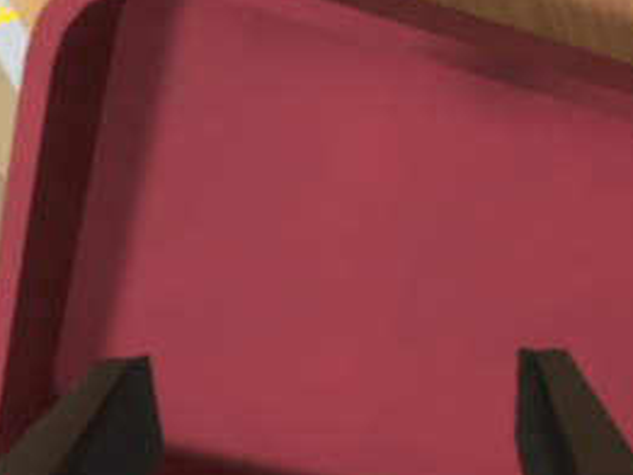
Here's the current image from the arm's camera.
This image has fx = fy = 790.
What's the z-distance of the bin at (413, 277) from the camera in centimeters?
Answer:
26.6cm.
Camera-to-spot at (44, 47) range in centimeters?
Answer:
18.7cm.
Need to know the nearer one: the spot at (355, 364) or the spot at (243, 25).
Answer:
The spot at (243, 25).
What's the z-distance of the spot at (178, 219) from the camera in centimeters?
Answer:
26.2cm.
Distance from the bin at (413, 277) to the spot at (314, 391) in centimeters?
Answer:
5.8cm.
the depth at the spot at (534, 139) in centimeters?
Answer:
24.1cm.
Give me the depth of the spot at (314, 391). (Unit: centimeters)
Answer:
28.8cm.
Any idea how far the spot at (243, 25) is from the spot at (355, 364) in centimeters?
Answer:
12.4cm.
